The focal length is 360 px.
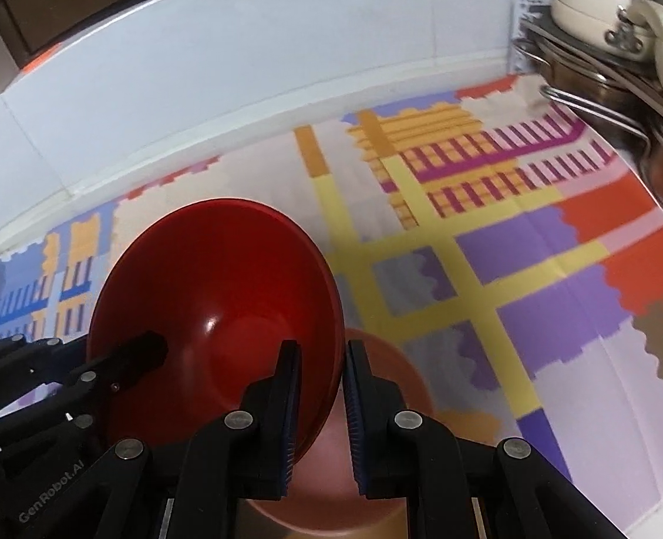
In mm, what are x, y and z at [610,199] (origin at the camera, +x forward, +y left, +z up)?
(319, -321, 75)

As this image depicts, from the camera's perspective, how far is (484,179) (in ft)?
1.193

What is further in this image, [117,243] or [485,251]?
[117,243]

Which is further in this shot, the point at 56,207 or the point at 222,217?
the point at 56,207

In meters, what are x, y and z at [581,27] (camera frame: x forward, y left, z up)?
(0.282, -0.306, 0.285)

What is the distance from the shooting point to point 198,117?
41.6cm

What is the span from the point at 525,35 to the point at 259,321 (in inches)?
20.56

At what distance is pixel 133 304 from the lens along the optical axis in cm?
15.1

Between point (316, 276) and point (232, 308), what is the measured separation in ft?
0.209

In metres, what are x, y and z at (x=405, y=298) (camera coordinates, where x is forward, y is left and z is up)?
(0.303, -0.063, -0.025)

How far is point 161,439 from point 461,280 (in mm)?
261

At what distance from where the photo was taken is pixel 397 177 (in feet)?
1.267

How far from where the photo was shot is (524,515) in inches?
1.94

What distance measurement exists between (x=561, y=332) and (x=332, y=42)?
0.406 m

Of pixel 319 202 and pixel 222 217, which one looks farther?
pixel 319 202

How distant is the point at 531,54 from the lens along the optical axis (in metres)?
0.360

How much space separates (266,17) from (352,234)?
0.890ft

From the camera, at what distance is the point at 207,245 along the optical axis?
158 mm

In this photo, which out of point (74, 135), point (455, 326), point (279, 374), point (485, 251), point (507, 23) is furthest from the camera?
point (507, 23)

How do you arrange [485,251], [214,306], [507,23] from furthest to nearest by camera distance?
[507,23] → [485,251] → [214,306]

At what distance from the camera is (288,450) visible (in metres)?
0.077

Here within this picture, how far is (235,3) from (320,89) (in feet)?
0.531

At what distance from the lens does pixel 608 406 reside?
0.694ft
